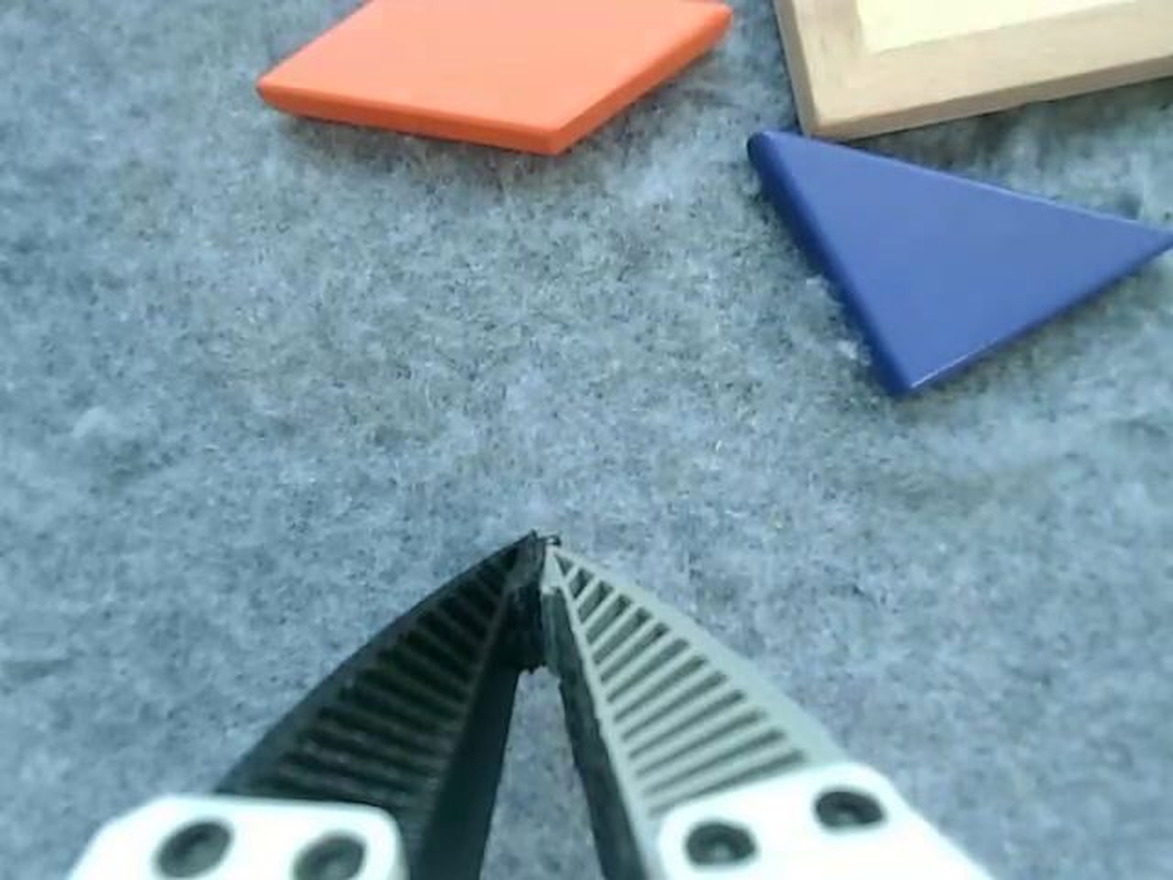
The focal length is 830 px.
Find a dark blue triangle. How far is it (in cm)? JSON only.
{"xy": [944, 252], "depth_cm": 12.0}
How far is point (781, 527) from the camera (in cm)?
12.8
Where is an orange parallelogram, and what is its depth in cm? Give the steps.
Location: (493, 68)
Endpoints: (261, 77), (669, 77)
Apparent size = 669 - 261 = 408 px
Physical size: about 6.3 cm
Distance = focal length * physical size / apparent size = 830 * 6.3 / 408 = 12.8 cm
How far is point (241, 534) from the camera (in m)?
0.135
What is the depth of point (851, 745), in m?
0.124
